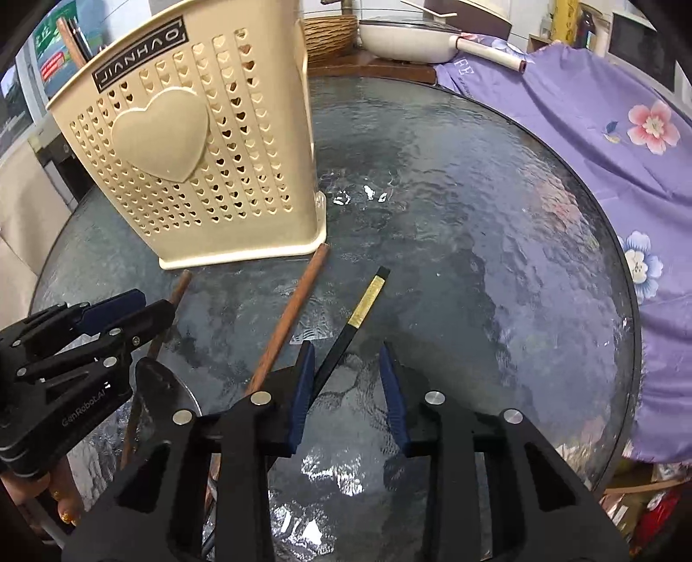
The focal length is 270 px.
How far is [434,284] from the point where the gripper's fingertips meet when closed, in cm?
6.5

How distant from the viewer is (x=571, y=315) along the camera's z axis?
131 mm

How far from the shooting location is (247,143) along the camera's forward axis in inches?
4.04

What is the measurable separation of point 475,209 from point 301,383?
0.178m

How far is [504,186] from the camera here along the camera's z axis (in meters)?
0.204

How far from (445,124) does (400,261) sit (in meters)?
0.235

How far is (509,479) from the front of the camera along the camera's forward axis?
0.144 ft

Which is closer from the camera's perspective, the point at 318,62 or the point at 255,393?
the point at 255,393

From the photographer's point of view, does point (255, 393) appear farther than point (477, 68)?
No

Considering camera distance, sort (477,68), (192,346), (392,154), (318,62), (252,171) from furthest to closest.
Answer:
(318,62)
(477,68)
(392,154)
(192,346)
(252,171)

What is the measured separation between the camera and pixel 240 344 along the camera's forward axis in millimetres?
139

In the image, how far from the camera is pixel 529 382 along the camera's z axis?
0.373ft

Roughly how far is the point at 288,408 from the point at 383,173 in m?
0.201

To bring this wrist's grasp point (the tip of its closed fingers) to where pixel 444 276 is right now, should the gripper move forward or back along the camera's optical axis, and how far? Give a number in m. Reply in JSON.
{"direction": "forward", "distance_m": 0.026}

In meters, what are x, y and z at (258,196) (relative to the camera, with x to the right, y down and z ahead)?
(-0.046, -0.043, 0.130)

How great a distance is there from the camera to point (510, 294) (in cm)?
14.5

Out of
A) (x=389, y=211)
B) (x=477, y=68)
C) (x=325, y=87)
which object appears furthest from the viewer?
(x=477, y=68)

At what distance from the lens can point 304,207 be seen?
0.142 meters

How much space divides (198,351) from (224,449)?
10.1 centimetres

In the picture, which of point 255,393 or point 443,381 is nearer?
point 255,393

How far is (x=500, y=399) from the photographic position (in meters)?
0.112

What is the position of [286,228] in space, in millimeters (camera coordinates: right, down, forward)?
(-35, -30, 152)

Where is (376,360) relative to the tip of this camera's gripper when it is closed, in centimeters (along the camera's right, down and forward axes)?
(1.5, 0.5, 0.1)

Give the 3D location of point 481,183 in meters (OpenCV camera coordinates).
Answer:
(0.121, -0.085, 0.206)

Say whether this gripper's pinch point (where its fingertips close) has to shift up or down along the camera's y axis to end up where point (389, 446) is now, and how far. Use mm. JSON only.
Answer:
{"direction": "down", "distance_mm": 42}

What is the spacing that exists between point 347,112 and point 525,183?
24.0 centimetres

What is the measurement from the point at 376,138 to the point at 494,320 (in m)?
0.216
